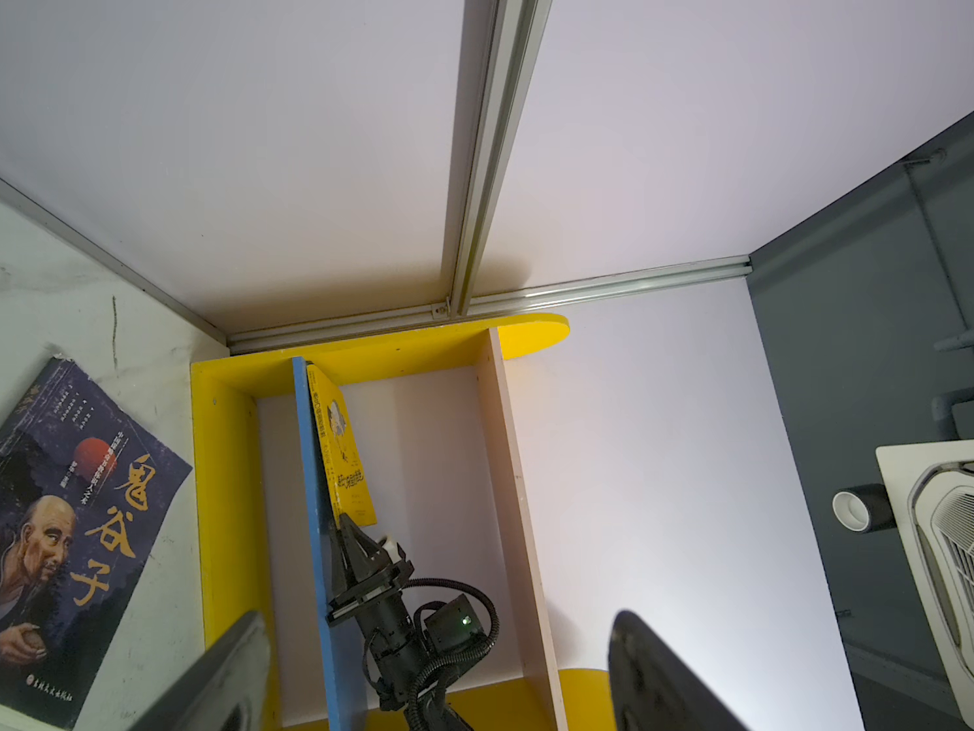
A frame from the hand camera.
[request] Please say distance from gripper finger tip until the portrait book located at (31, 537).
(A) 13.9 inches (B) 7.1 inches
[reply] (A) 13.9 inches
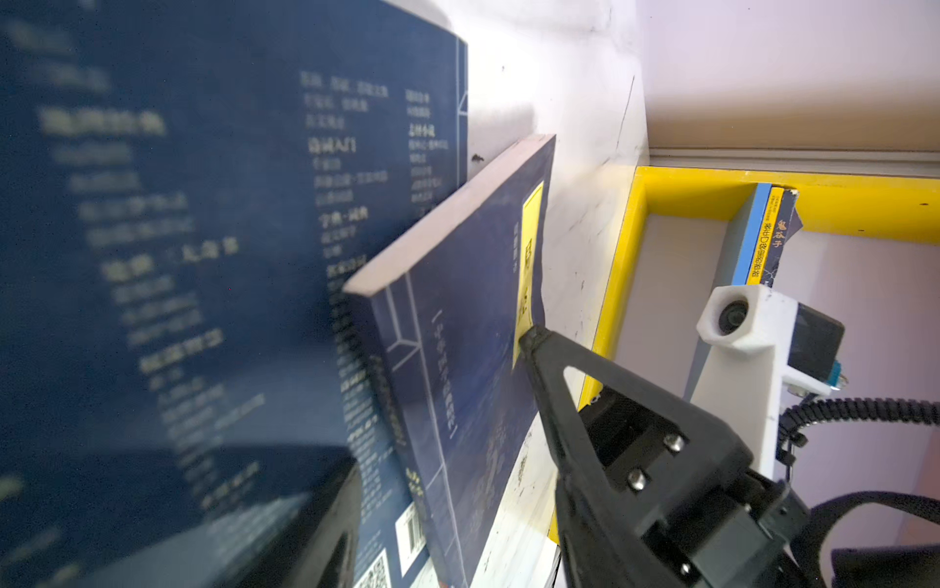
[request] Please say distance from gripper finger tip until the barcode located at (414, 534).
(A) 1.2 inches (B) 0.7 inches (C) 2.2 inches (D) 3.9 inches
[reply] (C) 2.2 inches
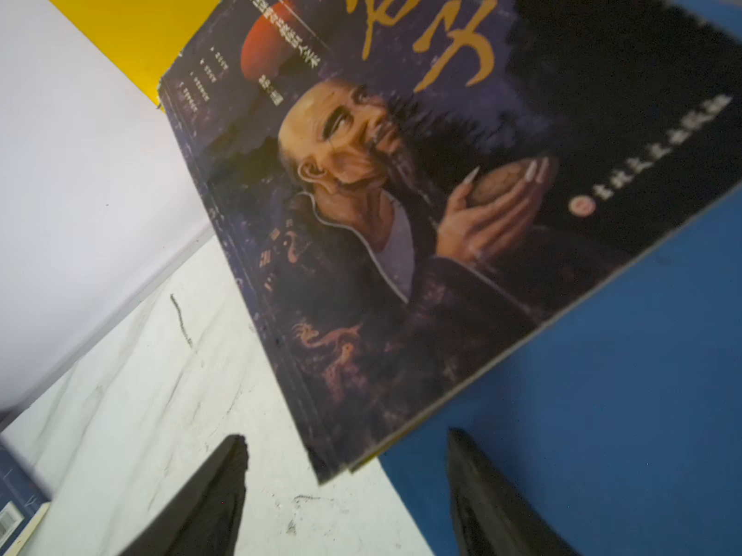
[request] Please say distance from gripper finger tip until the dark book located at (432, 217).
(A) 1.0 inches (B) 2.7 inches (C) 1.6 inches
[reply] (B) 2.7 inches
